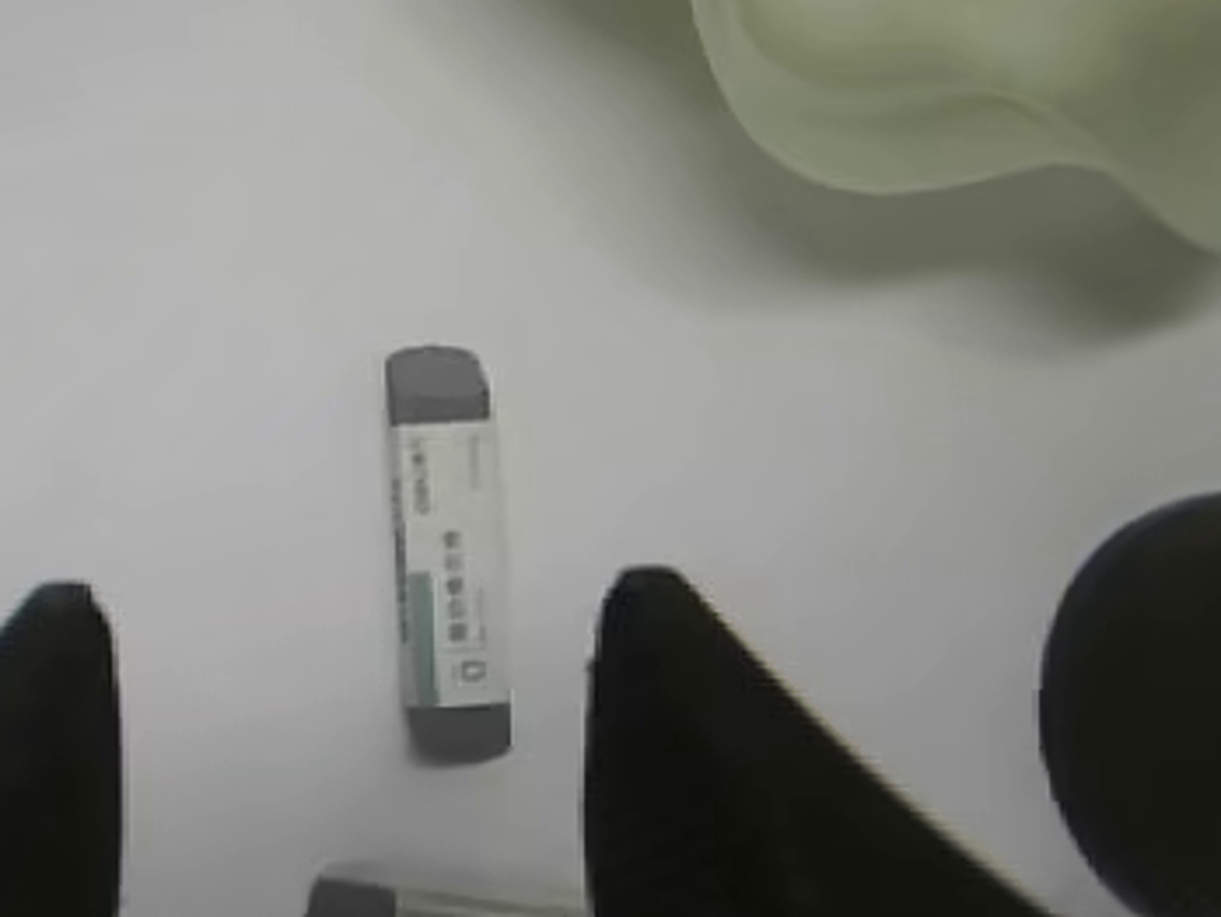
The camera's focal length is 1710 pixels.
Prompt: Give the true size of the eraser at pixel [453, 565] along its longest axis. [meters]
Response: around 0.065m

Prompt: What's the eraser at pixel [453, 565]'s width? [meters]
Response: around 0.016m

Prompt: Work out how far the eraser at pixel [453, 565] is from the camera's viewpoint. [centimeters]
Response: around 26.5cm

